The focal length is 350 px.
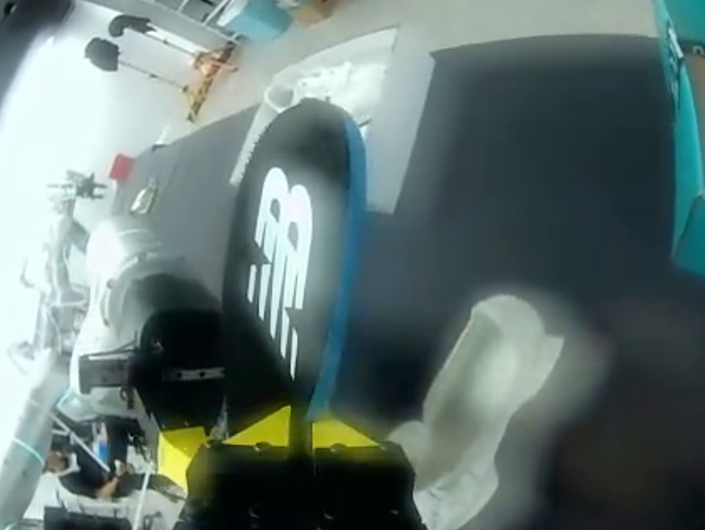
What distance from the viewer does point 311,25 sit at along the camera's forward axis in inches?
104.53

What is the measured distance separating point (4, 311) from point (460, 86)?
4535 millimetres

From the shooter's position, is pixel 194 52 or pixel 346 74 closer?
pixel 346 74

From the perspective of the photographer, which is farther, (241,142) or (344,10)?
(344,10)

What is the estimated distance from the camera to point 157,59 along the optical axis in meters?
3.566

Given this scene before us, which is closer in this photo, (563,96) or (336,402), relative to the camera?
(563,96)

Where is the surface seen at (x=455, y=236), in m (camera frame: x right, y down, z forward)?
(0.130, -0.036, 0.431)

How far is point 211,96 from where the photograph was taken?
410.2cm

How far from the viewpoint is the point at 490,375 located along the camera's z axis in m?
0.302

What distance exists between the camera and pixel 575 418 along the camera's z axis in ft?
0.906

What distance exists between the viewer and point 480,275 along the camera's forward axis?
39.6 centimetres

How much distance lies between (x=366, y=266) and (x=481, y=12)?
5.780ft

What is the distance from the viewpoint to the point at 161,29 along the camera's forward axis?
11.263 ft

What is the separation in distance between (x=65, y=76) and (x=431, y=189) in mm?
4735

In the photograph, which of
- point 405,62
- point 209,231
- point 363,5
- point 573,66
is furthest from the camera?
point 363,5

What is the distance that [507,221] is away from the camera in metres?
0.387

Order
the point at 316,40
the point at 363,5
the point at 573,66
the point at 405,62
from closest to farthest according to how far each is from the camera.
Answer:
the point at 573,66, the point at 405,62, the point at 363,5, the point at 316,40

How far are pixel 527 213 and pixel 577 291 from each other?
0.355 ft

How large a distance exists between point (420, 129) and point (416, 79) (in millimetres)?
84

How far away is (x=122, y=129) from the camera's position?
3503mm

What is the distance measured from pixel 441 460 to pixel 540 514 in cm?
14.0

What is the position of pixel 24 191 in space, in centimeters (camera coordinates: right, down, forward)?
(-367.4, -91.5, 264.7)

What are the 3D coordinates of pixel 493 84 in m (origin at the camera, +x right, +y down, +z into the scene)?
(0.210, -0.257, 0.432)
